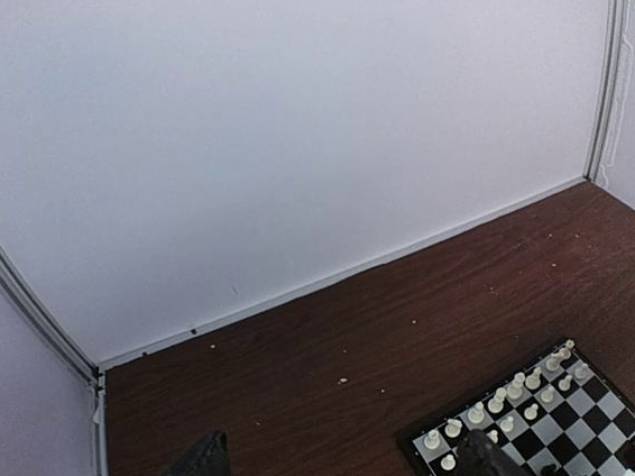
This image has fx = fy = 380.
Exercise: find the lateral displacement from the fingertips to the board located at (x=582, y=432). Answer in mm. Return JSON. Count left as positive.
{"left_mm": -287}

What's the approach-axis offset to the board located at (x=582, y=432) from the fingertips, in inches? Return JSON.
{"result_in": 7.0}

